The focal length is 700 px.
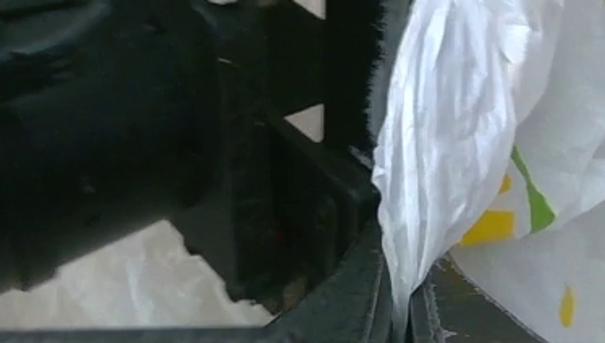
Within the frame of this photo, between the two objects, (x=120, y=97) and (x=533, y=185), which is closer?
(x=120, y=97)

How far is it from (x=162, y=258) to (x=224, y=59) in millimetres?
204

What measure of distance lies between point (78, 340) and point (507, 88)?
4.14 inches

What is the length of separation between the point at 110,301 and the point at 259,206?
19.0 centimetres

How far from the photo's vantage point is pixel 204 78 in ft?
0.46

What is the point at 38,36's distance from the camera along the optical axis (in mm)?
140

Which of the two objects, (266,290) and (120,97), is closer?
(120,97)

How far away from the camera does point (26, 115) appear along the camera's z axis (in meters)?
0.14

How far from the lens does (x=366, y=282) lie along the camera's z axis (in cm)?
10.0

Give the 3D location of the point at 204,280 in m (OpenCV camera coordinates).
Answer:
(-0.040, 0.046, 0.313)

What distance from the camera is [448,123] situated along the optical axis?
0.12 m

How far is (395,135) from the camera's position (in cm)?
11.8

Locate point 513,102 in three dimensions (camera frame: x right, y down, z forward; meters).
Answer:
(0.040, -0.013, 0.129)

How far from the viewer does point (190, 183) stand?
15.9 cm

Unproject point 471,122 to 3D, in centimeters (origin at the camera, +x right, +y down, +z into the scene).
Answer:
(3.0, -0.9, 12.3)

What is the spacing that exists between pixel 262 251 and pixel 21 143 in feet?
0.19

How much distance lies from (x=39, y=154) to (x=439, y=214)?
0.07 metres

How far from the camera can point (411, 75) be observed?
0.399ft

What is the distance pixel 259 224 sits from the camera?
0.16 m
